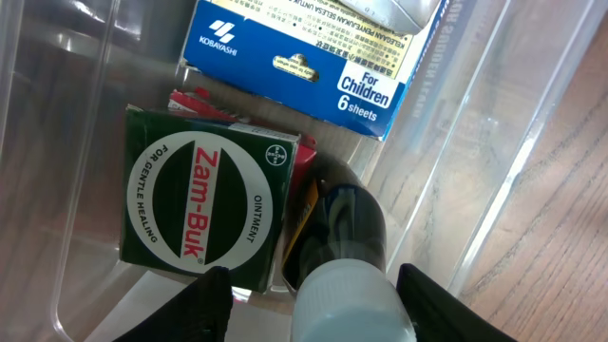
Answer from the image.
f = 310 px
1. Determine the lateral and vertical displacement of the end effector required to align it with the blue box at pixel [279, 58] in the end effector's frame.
11 millimetres left, 57 millimetres up.
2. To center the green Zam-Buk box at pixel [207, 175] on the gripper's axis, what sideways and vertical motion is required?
34 millimetres left, 22 millimetres up.
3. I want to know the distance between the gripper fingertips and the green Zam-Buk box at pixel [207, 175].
50 millimetres.
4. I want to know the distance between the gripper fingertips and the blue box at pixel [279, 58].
94 millimetres.
